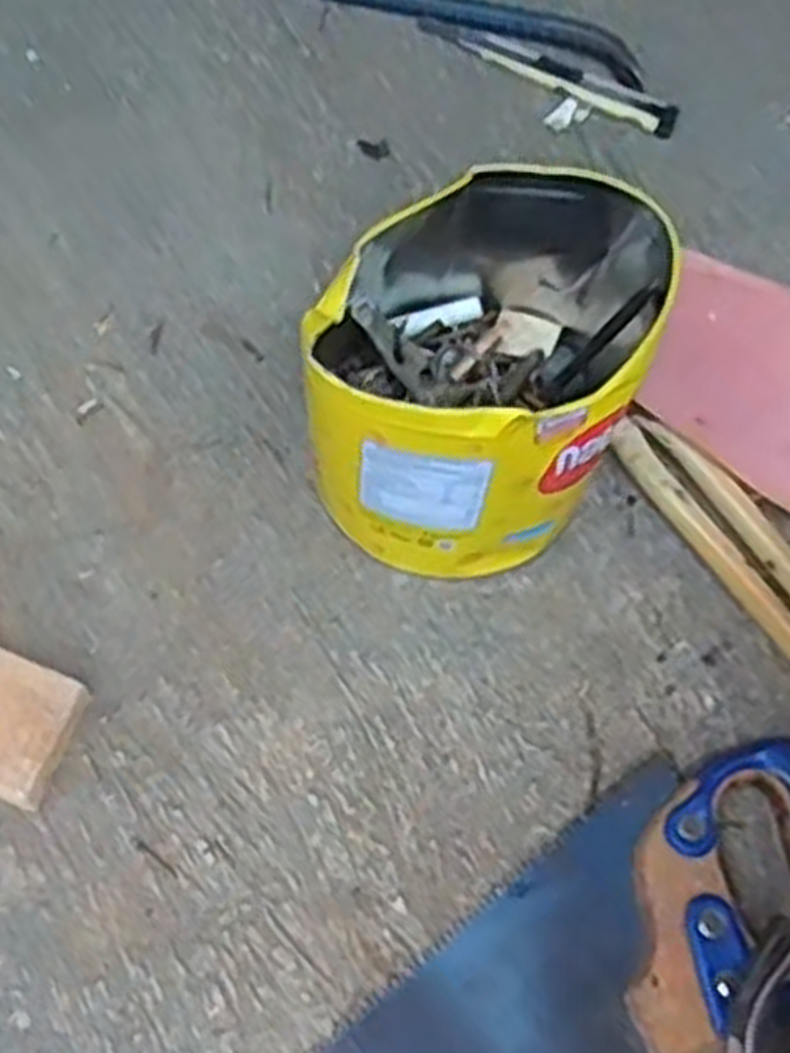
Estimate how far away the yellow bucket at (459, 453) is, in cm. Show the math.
Edge pixels: (489, 164), (489, 576)
Real size: about 20.6 cm
Apparent size = 576 - 164 = 412 px
Focal length: about 1150 px
Depth = focal length * real size / apparent size = 1150 * 20.6 / 412 = 57.5 cm
